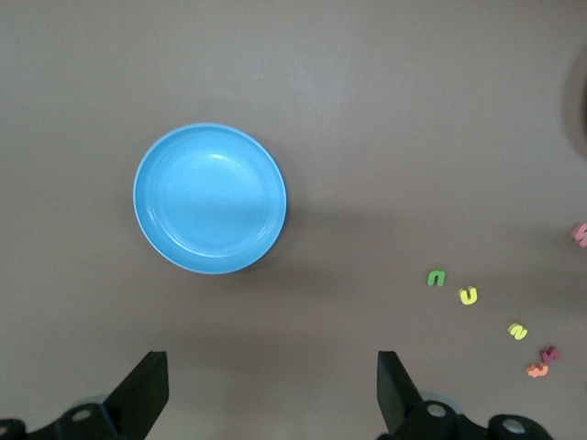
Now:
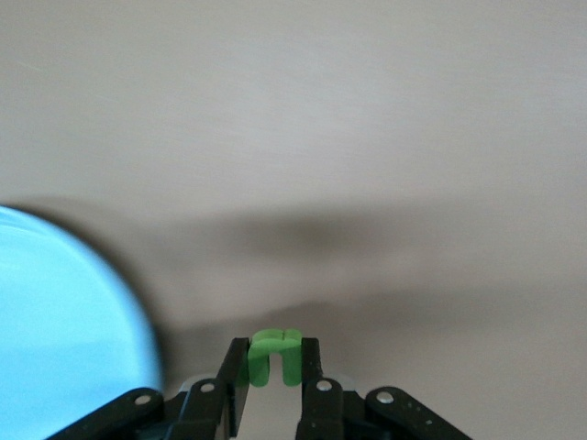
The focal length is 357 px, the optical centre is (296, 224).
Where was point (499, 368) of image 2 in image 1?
[419, 253]
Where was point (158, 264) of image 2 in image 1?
[290, 174]
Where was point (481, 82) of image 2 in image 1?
[442, 131]
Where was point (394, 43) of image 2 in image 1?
[412, 106]
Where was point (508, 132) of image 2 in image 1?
[447, 154]
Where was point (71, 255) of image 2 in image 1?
[259, 161]
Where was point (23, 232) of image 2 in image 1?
[240, 146]
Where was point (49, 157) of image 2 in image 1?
[257, 116]
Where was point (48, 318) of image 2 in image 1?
[237, 186]
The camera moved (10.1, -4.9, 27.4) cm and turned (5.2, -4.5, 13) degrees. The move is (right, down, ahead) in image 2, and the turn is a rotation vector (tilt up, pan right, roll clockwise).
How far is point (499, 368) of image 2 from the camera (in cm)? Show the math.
Match in image 1: (419, 253)
Lens distortion: small
Without the rotation = (419, 253) rotated by (-5.2, 4.5, -13) degrees = (460, 254)
Shift in y = 254 - 368 = -114 px
Pixels from centre = 254 - 224 = 30 px
Depth = (focal length * move down - pixels from centre * move ahead) / shift = (357 * (-4.9) - 30 * 27.4) / (-114) = (-1749.3 - 822) / (-114) = -2571.3 / (-114) = 22.6 cm
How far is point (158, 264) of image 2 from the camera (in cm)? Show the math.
Match in image 1: (290, 174)
Lens distortion: small
Without the rotation = (290, 174) rotated by (-5.2, 4.5, -13) degrees = (310, 206)
Shift in x = 310 - 158 = 152 px
Pixels from centre = 310 - 296 = 14 px
Depth = (focal length * move right - pixels from centre * move ahead) / shift = (357 * 10.1 - 14 * 27.4) / 152 = (3605.7 - 383.6) / 152 = 3222.1 / 152 = 21.2 cm
